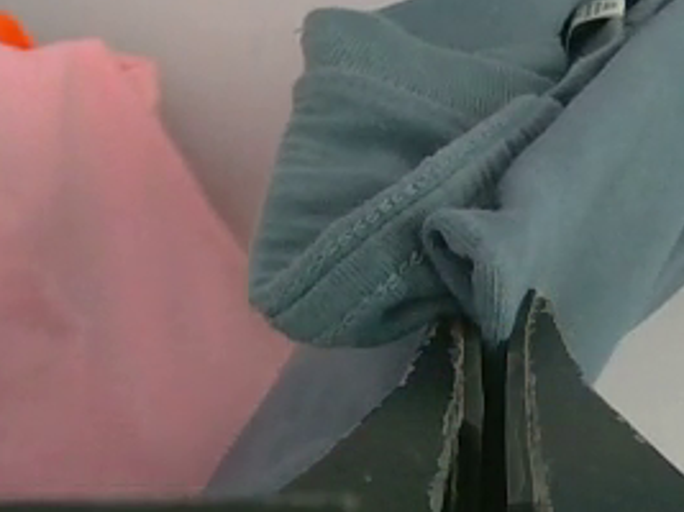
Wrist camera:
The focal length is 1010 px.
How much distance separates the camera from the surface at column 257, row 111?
The picture puts the surface at column 257, row 111 at a depth of 429 mm.
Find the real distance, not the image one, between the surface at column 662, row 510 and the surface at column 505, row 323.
The surface at column 505, row 323 lies at a distance from the surface at column 662, row 510 of about 52 mm.
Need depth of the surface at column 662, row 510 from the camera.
The camera is separated from the surface at column 662, row 510 by 74 mm.
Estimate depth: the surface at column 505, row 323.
In camera coordinates, the surface at column 505, row 323 has a depth of 125 mm.
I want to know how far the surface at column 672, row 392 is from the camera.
The surface at column 672, row 392 lies at roughly 389 mm from the camera.
